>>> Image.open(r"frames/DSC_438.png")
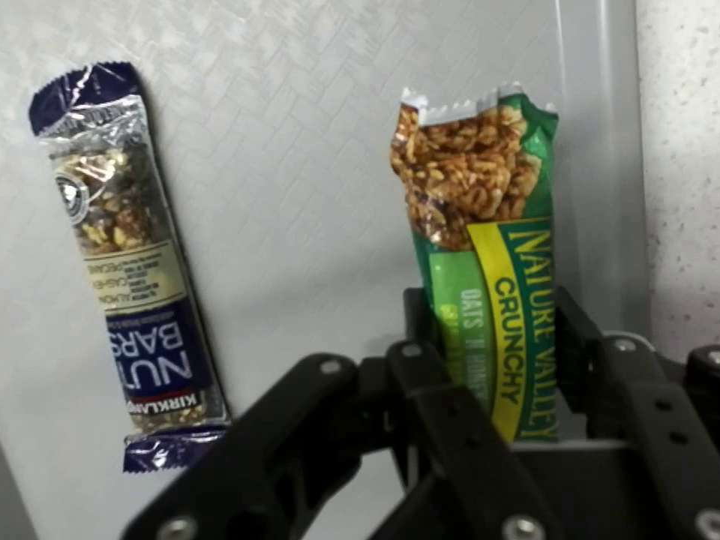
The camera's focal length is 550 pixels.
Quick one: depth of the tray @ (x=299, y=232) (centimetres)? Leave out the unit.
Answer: 21.8
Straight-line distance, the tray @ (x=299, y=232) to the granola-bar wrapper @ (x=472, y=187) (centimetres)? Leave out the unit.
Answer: 9.6
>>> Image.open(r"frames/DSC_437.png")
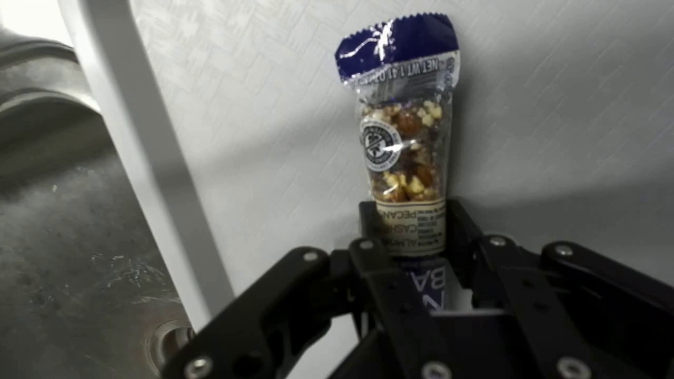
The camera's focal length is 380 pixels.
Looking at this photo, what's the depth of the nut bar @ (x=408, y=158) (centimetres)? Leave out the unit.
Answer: 14.3
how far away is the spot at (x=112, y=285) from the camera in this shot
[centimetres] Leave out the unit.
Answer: 40.3
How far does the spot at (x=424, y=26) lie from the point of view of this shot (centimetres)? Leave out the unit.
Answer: 12.9
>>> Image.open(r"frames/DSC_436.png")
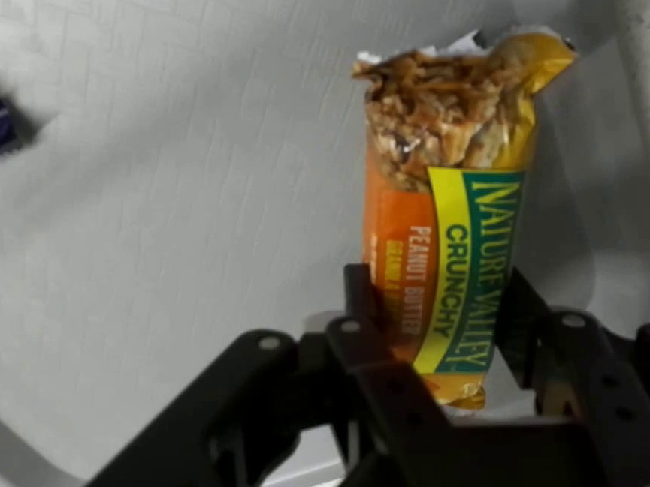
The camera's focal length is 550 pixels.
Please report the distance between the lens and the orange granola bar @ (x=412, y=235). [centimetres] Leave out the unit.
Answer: 13.9
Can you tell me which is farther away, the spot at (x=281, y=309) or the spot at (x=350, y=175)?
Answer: spot at (x=281, y=309)
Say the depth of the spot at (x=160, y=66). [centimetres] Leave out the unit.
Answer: 16.9
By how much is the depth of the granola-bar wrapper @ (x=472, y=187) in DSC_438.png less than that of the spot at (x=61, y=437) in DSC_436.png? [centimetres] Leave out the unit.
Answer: 12.4
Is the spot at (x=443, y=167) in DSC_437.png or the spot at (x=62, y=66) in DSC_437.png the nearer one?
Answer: spot at (x=443, y=167) in DSC_437.png
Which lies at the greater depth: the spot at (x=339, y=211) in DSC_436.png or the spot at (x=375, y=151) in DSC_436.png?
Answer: spot at (x=339, y=211) in DSC_436.png
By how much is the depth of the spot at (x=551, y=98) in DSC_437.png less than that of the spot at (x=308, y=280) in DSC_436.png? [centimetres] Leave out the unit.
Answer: 5.4
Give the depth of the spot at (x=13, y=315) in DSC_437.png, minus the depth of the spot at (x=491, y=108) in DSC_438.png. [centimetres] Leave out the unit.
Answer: 29.5
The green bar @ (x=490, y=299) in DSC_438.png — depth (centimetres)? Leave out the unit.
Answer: 14.3
